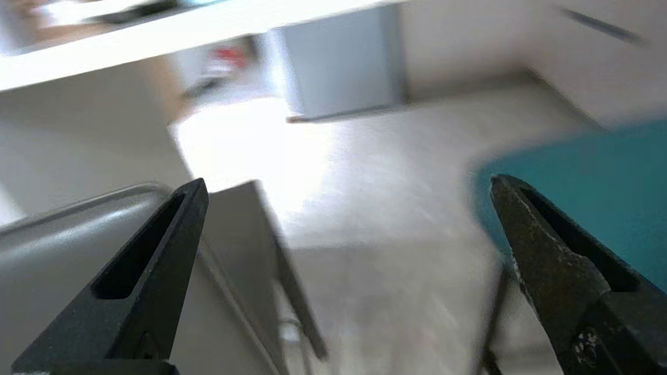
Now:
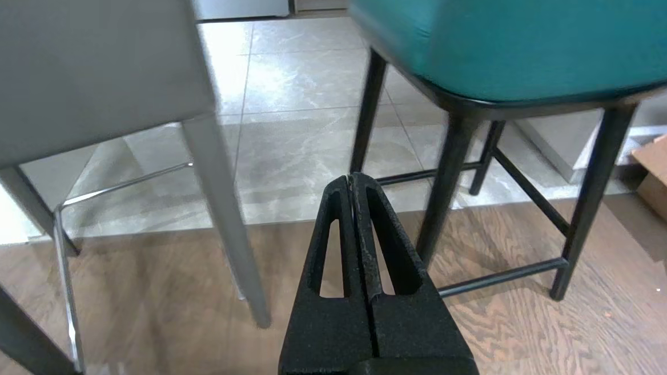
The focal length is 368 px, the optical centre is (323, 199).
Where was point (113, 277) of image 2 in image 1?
out of view
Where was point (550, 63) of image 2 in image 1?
out of view
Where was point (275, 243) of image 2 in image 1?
out of view
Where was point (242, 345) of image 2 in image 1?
out of view
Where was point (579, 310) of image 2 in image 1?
out of view
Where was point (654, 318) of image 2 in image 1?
out of view
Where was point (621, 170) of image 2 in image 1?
out of view
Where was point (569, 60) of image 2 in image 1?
out of view
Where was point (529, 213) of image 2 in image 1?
out of view
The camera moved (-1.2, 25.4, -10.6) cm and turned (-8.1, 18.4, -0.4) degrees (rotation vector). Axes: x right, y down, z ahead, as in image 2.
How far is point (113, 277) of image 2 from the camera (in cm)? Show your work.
In image 1: out of view, so can't triangulate
Depth by eye ≈ 86.6 cm
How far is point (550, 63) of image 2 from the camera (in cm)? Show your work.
In image 1: out of view, so can't triangulate
Depth by eye ≈ 35.1 cm
